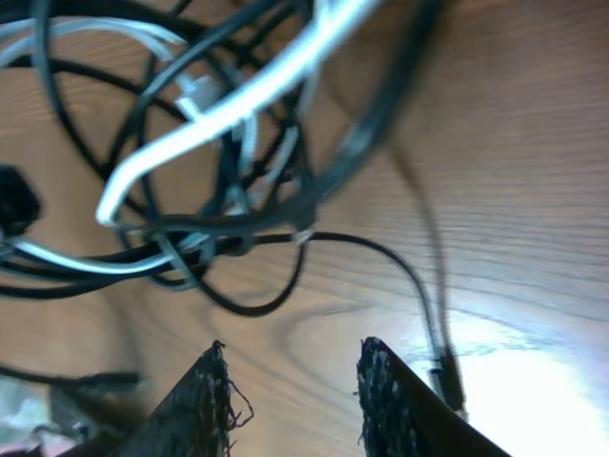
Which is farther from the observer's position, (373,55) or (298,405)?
(298,405)

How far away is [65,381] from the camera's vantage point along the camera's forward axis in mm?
607

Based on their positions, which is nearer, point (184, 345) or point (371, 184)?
point (371, 184)

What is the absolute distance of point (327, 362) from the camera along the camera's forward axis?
0.312 meters

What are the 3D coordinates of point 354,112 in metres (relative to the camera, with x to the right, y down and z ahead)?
(0.033, -0.078, 0.279)

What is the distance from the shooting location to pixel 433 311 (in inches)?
10.27

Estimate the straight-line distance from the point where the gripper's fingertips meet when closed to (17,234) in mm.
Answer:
78

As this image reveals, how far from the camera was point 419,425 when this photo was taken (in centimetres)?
5.9

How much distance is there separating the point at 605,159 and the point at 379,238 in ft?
0.413

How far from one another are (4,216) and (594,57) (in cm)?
24.9

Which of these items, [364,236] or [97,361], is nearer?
[364,236]

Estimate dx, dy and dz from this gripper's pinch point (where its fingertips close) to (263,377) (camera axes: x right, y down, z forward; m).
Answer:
(-0.030, 0.094, 0.260)

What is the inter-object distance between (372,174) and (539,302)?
0.121 meters

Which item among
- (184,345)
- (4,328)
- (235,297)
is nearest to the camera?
(235,297)

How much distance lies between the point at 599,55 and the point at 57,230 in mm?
623

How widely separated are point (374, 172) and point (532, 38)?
109 millimetres

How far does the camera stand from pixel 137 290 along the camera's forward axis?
1.512 feet

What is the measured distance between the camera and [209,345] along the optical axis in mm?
393

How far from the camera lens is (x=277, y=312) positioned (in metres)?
0.338

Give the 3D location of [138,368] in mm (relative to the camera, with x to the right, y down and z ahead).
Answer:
(-196, 166, 475)

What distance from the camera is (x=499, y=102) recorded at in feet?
0.746

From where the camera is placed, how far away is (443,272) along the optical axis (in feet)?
0.837

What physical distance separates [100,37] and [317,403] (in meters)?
0.450

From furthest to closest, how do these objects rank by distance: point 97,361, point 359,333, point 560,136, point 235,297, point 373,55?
point 97,361
point 235,297
point 359,333
point 373,55
point 560,136

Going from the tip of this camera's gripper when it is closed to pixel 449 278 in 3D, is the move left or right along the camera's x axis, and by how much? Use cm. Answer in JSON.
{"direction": "right", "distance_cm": 9.3}

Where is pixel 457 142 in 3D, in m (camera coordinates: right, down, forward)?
(0.088, -0.049, 0.242)

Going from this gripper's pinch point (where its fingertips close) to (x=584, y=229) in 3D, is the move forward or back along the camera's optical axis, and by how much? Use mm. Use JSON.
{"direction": "forward", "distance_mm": 116}
